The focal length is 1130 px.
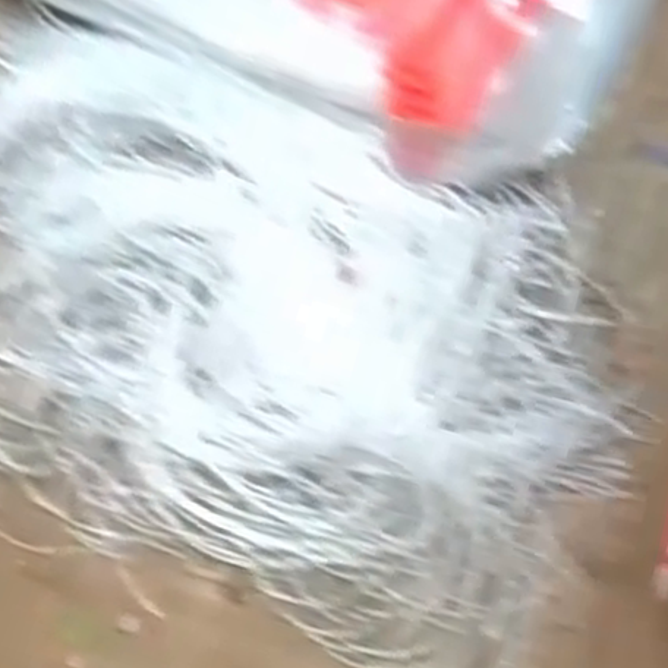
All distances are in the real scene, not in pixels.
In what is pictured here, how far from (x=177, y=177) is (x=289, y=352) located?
0.281 feet

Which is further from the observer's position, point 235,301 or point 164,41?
point 164,41

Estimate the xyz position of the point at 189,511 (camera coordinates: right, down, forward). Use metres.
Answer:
(-0.044, 0.055, 0.352)

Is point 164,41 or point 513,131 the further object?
point 164,41

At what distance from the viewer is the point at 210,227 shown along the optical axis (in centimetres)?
39.8

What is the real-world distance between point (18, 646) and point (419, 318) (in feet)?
0.517

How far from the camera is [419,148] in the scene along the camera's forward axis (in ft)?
1.288

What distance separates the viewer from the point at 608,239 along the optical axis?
0.383 metres

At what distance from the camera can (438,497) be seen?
1.115 feet

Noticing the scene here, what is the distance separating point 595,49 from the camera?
41.3cm

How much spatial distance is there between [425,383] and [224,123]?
12.8cm

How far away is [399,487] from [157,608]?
81 millimetres

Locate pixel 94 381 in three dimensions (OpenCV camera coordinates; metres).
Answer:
(-0.078, 0.016, 0.379)

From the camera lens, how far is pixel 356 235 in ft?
1.249

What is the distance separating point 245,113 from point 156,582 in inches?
6.72

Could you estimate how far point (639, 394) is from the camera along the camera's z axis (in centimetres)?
35.2

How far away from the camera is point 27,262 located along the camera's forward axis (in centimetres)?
40.2

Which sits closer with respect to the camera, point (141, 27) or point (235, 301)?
point (235, 301)

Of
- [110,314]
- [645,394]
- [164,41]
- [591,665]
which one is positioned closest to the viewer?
[591,665]

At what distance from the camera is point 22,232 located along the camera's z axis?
1.345 feet

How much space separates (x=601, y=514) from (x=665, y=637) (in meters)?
0.041

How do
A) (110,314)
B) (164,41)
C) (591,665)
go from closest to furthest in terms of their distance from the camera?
1. (591,665)
2. (110,314)
3. (164,41)

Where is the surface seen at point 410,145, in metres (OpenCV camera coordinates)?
(0.027, -0.065, 0.393)
